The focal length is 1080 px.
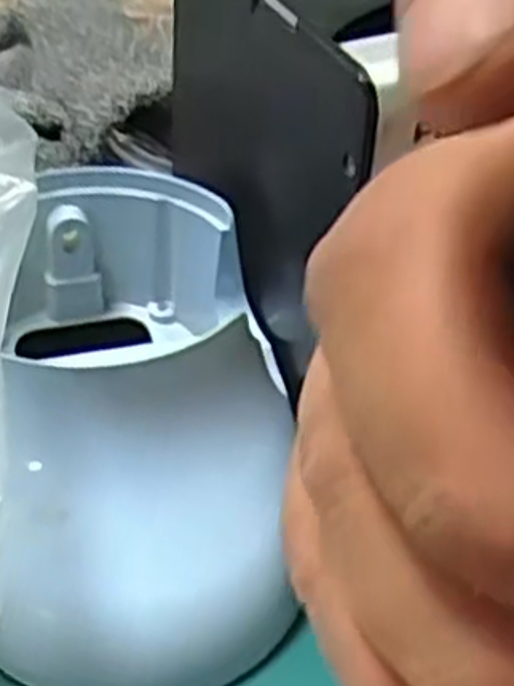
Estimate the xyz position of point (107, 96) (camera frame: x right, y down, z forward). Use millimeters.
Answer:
(-61, -100, 439)

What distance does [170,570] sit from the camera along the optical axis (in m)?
0.291

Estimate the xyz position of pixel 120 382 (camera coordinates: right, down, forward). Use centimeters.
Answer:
(-3.6, 1.0, 28.5)

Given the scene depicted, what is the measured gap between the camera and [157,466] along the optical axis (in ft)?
0.956

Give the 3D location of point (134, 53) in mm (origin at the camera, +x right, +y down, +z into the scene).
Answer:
(-51, -121, 454)

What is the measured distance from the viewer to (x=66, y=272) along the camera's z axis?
0.369 m

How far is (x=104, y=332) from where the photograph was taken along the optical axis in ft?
1.263

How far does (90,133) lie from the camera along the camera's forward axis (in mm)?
443

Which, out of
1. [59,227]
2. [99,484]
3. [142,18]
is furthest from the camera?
[142,18]

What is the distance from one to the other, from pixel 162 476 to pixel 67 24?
0.248 meters

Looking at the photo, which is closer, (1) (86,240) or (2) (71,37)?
(1) (86,240)

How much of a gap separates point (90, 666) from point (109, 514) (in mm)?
42

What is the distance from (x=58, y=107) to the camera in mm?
453

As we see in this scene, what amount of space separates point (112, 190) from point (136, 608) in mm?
146

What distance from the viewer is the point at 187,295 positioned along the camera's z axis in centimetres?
37.6

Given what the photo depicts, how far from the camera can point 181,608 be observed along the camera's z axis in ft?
0.956

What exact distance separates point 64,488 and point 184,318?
0.110m

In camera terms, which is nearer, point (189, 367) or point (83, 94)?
point (189, 367)

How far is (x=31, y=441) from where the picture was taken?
0.924 ft

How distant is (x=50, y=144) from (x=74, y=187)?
0.315 feet

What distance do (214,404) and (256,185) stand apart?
0.339 ft

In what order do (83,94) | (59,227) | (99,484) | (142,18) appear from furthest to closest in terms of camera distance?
1. (142,18)
2. (83,94)
3. (59,227)
4. (99,484)

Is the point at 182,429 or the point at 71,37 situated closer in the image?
the point at 182,429
